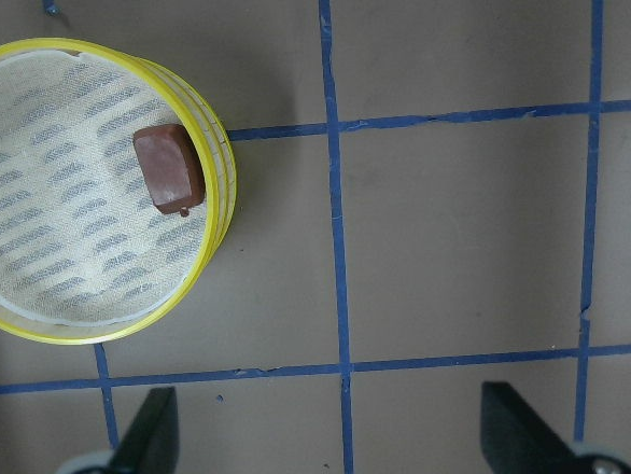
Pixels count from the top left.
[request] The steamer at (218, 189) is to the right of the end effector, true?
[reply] No
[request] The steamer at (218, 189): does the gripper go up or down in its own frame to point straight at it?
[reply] up
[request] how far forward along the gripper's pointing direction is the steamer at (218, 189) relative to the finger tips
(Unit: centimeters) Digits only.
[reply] 21.1
